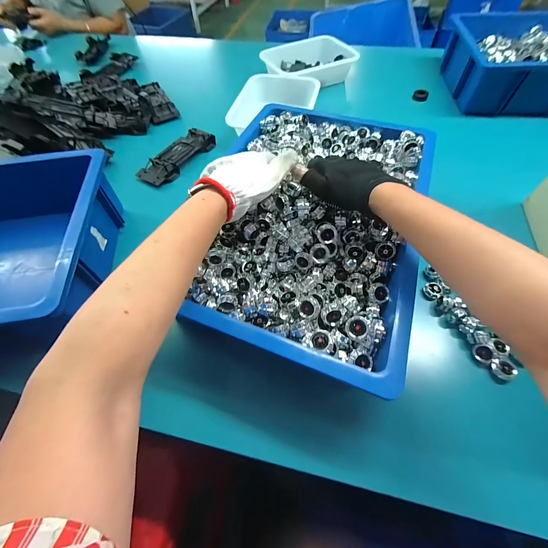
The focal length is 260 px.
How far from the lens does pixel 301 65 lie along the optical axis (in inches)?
33.74

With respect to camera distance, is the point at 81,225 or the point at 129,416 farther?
the point at 81,225

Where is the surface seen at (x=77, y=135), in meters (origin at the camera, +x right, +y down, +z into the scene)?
(-0.457, -0.321, 0.593)

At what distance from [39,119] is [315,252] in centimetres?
74.9

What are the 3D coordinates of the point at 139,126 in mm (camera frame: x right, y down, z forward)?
(-363, -398, 690)

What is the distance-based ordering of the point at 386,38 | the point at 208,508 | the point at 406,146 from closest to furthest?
the point at 406,146, the point at 208,508, the point at 386,38

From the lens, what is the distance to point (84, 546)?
0.111 metres

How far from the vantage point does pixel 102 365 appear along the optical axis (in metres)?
0.153

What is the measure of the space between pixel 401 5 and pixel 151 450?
2.470m

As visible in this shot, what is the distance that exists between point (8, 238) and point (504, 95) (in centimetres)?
152.1

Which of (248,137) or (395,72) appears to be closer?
(248,137)

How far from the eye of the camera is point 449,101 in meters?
0.727

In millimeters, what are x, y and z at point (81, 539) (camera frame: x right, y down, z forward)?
(-84, 115, 111)

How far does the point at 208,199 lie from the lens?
243 mm

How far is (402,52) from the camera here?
89.2 centimetres

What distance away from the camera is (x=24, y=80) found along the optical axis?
86.0cm

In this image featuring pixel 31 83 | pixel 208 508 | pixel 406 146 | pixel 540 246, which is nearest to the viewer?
pixel 406 146

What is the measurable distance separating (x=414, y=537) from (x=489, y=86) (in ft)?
3.506

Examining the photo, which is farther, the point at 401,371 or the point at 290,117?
the point at 290,117

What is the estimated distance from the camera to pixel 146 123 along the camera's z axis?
0.694m

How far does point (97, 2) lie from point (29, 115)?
4.207ft

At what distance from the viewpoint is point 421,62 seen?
85.2 cm

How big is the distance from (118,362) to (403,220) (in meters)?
0.270
